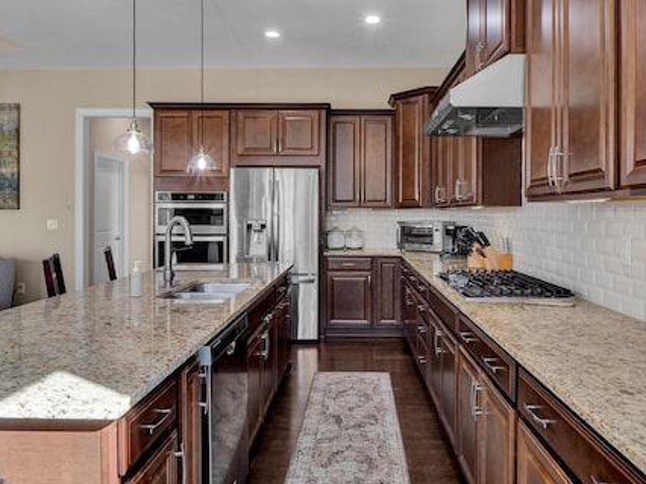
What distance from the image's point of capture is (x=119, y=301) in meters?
2.49

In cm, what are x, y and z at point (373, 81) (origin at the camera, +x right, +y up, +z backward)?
(61, 190, -577)

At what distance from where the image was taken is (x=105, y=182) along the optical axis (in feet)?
22.9

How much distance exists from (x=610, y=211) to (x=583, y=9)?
3.08 ft

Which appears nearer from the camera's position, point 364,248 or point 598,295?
point 598,295

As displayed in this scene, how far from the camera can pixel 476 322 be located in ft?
6.57

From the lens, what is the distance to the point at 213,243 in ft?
17.5

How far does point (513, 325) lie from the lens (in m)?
1.87

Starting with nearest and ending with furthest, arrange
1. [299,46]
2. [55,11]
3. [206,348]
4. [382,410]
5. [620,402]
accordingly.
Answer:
[620,402] → [206,348] → [382,410] → [55,11] → [299,46]

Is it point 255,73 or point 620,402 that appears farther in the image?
point 255,73

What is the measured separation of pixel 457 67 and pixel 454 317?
2012 mm

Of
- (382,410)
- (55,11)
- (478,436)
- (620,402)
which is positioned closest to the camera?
(620,402)

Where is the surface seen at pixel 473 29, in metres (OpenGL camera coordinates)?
(0.81, 1.14, -2.57)

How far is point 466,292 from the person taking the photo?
248 centimetres

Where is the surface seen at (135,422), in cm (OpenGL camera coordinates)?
(-45, -44, -132)

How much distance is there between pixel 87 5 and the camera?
4090 millimetres

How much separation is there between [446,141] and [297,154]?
1671 millimetres

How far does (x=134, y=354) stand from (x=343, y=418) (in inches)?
81.1

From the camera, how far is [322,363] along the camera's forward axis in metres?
4.57

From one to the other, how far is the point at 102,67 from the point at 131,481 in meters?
5.77

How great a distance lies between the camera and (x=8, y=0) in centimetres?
406

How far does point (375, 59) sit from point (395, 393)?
357 cm
